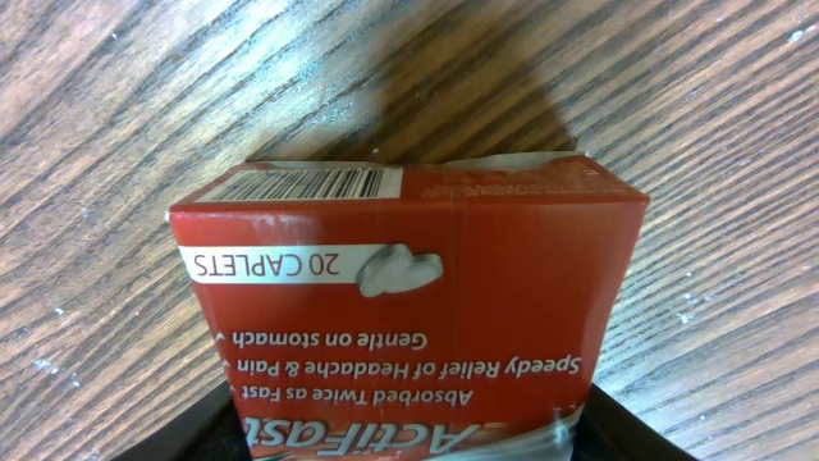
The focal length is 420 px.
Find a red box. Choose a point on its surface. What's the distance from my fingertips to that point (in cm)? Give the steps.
Where the fingertips would meet: pixel (404, 381), depth ≈ 9.5 cm
Red box: pixel (407, 286), depth ≈ 5.9 cm
Forward = object depth − fingertip depth = 5.9 − 9.5 = -3.6 cm
Right of the fingertips ≈ 0.0 cm
Down from the fingertips ≈ -2.7 cm
Total distance = √(forward² + right² + down²) = √((-3.6)² + 0.0² + (-2.7)²) = 4.5 cm
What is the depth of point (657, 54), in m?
0.077
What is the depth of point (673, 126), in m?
0.083
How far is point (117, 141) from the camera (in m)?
0.085
